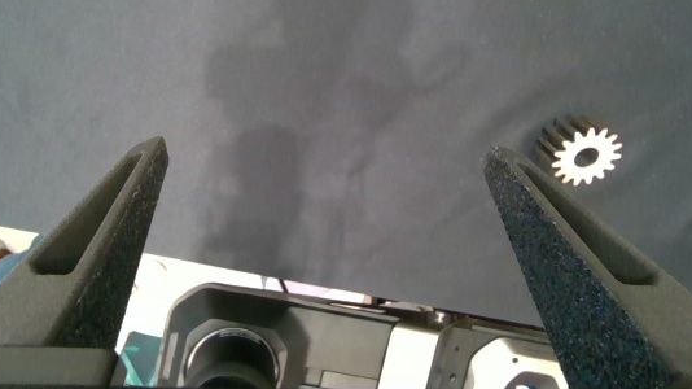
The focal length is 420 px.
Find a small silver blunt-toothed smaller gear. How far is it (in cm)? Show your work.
Pixel: (578, 147)
Opposite edges: (554, 123), (604, 174)
Span in the image = sqrt((604 - 554)^2 + (174 - 123)^2) = 71 px
Real span: about 4.5 cm
Depth = focal length * real span / span in the image = 420 * 4.5 / 71 = 26.6 cm
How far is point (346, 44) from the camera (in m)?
0.267
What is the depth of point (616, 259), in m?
0.084
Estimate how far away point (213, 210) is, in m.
0.334
